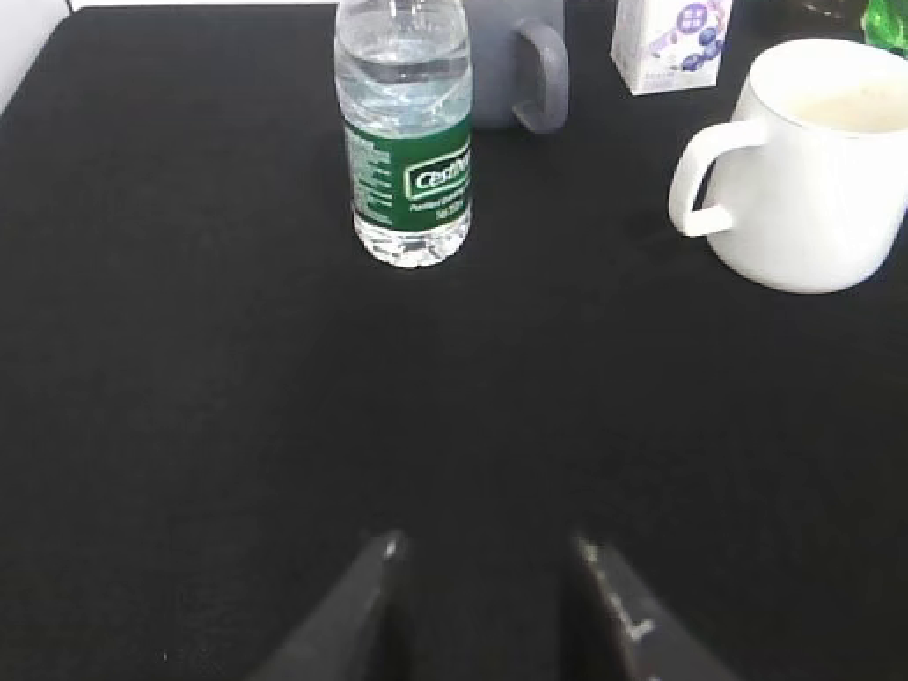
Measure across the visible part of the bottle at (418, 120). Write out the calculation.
Real span ~ 5.3 cm
Edge pixels: (345, 120), (468, 120)
Span in pixels = 468 - 345 = 123 px
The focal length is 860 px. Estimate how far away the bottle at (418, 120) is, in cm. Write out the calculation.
Distance = focal length * real span / span in pixels = 860 * 5.3 / 123 = 37.1 cm
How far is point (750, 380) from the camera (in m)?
0.373
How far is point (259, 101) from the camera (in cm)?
51.8
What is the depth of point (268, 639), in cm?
29.3
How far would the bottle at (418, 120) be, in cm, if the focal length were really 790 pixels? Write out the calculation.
Distance = focal length * real span / span in pixels = 790 * 5.3 / 123 = 34.0 cm
